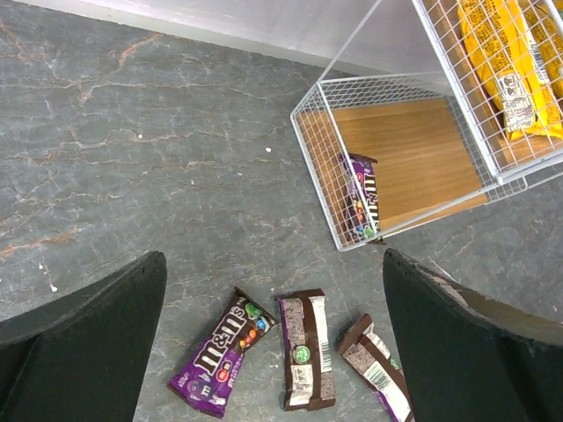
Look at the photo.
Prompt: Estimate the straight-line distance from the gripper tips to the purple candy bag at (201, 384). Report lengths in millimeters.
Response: 269 mm.

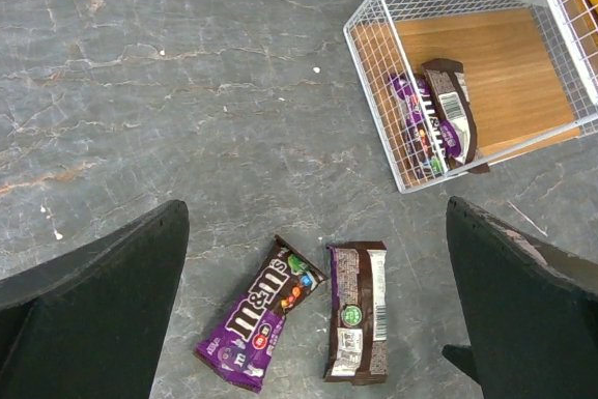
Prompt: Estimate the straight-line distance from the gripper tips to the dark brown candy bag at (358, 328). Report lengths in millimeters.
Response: 291 mm.

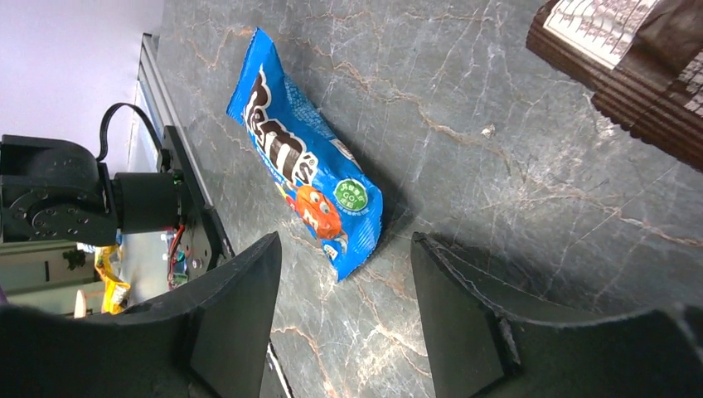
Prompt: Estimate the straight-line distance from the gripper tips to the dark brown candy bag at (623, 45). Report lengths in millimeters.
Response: 108 mm.

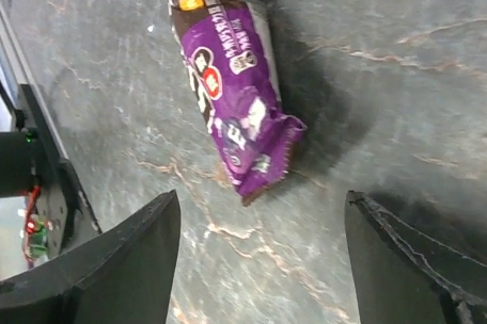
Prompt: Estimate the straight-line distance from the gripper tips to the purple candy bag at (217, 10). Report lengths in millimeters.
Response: 71 mm.

